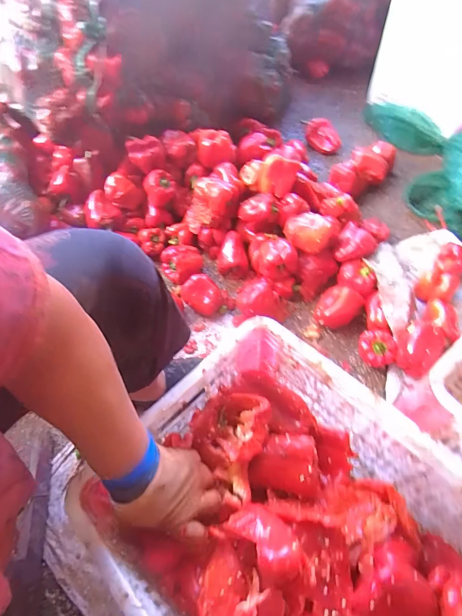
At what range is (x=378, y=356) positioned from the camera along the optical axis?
0.755 metres

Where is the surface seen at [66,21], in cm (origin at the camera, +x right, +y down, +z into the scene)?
(-35.2, -61.2, 75.8)

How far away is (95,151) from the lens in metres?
0.921

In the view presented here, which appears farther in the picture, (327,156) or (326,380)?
(327,156)

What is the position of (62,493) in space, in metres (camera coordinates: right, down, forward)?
(-0.314, 0.346, 0.661)

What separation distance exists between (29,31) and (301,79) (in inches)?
41.42

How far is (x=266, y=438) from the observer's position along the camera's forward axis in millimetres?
521

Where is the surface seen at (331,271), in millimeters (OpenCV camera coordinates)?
(247, -90, 875)

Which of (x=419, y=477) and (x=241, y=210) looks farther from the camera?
(x=241, y=210)

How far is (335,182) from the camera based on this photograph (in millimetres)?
1031

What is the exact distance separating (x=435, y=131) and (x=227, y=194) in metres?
0.835

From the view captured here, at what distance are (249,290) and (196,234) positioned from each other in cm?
23.0

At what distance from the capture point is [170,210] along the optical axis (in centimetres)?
98.0

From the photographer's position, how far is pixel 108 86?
81.7 centimetres

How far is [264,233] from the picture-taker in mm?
906

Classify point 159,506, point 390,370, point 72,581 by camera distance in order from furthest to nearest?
1. point 390,370
2. point 72,581
3. point 159,506

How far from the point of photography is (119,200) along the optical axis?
0.954 metres

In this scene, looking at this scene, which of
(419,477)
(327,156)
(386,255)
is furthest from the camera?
(327,156)

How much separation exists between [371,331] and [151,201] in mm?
639

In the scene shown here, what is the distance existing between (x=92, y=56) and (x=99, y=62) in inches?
0.67

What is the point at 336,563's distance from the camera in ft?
1.493

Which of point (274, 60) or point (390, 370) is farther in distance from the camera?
point (274, 60)

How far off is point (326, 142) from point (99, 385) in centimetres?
117.5
